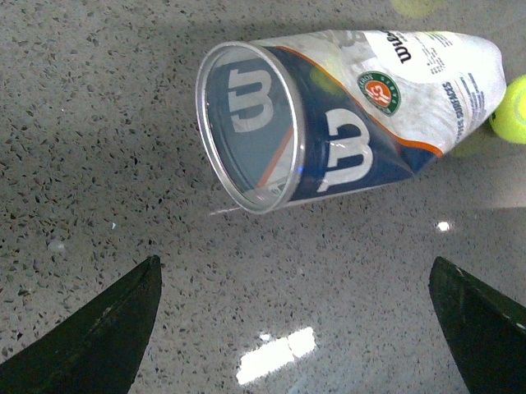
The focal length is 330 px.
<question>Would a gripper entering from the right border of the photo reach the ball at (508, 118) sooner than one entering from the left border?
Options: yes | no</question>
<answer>yes</answer>
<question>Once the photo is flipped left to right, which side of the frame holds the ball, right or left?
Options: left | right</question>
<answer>left</answer>
